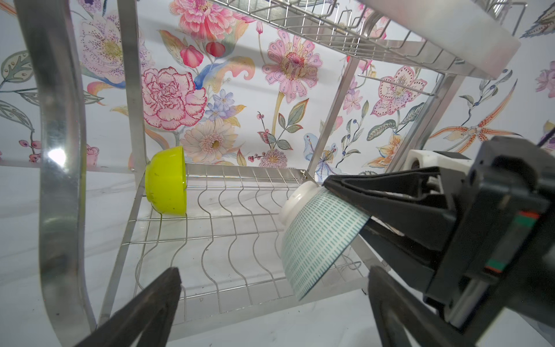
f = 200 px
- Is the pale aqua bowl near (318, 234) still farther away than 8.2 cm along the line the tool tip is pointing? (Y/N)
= N
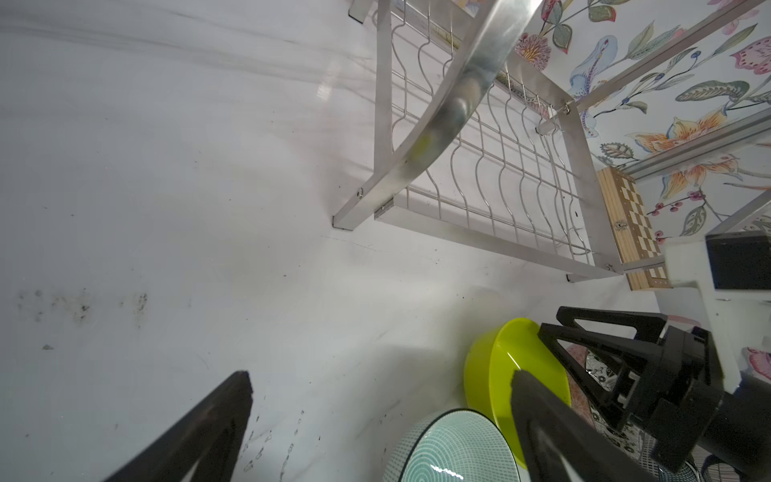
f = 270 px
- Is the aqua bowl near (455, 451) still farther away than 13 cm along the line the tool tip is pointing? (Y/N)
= N
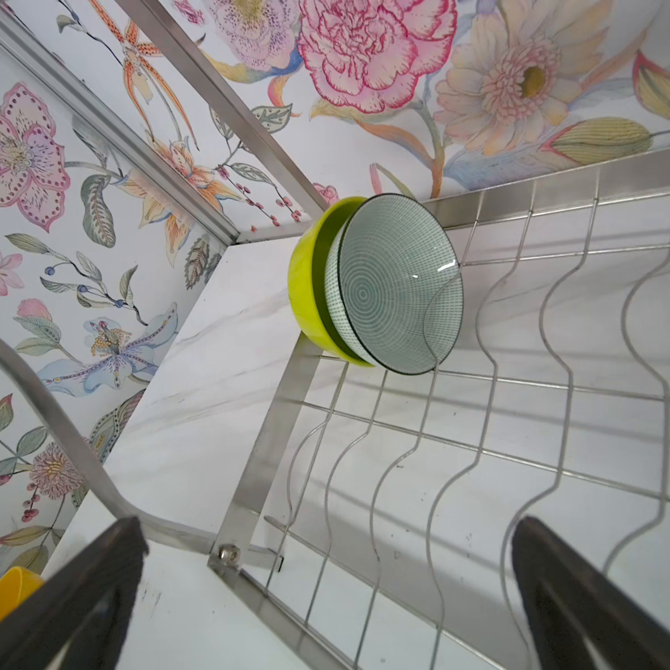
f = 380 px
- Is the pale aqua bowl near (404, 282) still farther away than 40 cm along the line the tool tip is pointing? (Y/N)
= N
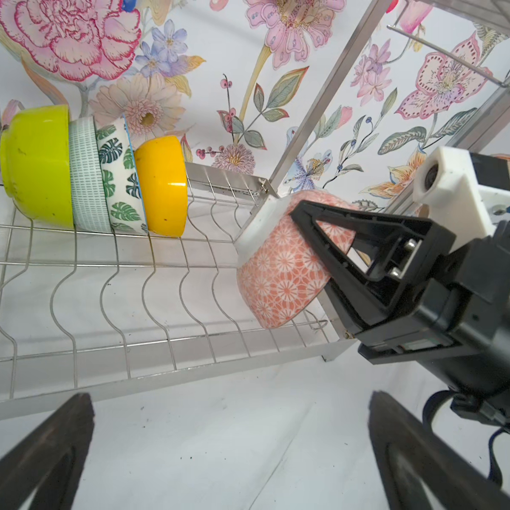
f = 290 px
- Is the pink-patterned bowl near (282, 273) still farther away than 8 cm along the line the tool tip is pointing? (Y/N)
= Y
